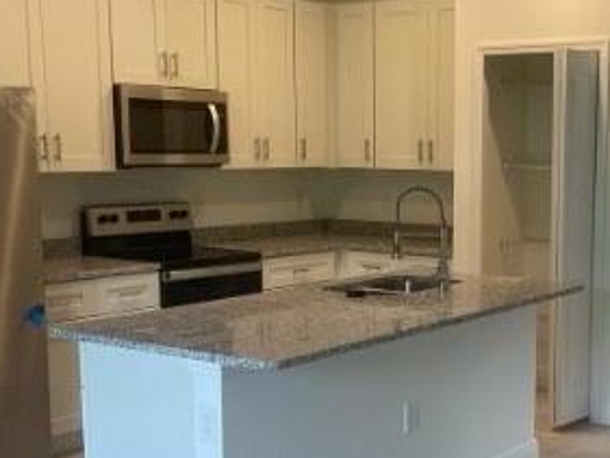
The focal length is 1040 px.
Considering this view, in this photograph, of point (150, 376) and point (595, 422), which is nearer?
point (150, 376)

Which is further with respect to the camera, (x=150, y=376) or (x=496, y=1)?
(x=496, y=1)

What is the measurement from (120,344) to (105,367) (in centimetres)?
30

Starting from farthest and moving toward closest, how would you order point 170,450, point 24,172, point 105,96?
point 105,96 → point 24,172 → point 170,450

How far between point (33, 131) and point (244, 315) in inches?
56.4

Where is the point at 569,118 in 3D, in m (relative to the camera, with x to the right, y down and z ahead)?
(1.29, -0.55, 5.04)

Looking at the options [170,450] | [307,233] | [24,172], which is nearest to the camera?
[170,450]

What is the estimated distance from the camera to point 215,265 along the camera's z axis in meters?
5.44

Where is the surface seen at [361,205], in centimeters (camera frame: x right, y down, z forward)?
(38, -16, 692)

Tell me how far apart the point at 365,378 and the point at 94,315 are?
1.74m

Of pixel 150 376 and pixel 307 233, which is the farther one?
pixel 307 233

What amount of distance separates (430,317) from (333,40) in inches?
130

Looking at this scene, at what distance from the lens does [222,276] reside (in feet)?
17.9

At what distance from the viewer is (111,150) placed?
5.33m

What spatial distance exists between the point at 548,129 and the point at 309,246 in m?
1.53

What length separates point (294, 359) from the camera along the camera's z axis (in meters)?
2.94

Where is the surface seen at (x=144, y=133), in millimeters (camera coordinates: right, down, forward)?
(-783, -467, 5386)

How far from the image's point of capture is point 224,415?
10.2 ft

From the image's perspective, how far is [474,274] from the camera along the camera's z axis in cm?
503

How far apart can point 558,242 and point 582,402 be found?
90cm

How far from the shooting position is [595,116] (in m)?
5.16

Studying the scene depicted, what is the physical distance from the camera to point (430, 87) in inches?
240

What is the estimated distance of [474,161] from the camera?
17.9ft
